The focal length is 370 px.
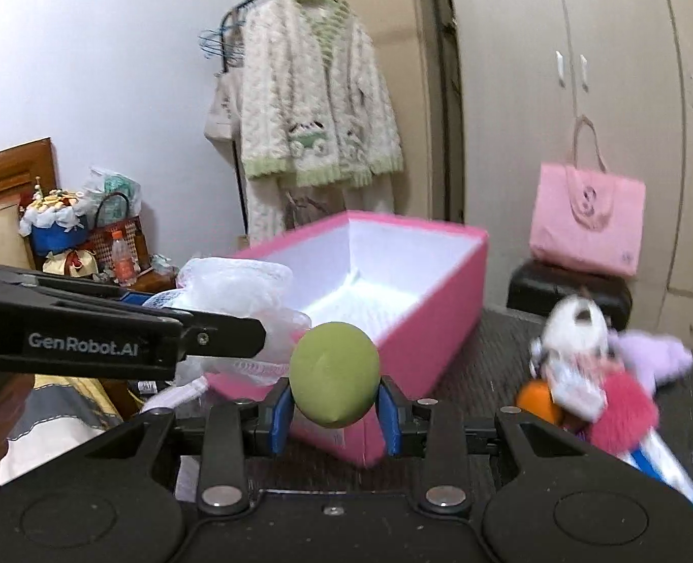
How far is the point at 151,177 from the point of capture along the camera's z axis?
4.350 ft

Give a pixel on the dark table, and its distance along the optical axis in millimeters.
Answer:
[481,355], 388 millimeters

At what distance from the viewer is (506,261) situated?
1.14 meters

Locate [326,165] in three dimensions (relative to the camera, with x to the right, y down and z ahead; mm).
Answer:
(-56, -345, 1089)

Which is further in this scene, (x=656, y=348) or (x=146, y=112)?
(x=146, y=112)

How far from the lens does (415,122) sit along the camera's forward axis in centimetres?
125.8

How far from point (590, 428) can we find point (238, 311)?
261 millimetres

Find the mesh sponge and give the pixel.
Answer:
(237, 284)

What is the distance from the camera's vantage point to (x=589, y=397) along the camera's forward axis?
0.23 m

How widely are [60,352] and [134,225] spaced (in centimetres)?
134.3

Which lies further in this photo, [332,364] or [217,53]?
[217,53]

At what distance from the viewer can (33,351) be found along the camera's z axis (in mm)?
73

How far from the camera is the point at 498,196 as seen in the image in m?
1.08

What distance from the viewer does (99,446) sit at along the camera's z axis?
63 millimetres

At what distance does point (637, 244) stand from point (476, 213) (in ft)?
1.71

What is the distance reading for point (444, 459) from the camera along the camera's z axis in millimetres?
66

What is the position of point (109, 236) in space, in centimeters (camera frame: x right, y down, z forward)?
(-81.9, -16.9, 112.9)

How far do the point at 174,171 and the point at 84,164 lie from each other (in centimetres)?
38.9

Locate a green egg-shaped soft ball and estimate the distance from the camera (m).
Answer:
(335, 373), 0.122 m

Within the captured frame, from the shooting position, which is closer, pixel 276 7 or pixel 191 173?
pixel 276 7
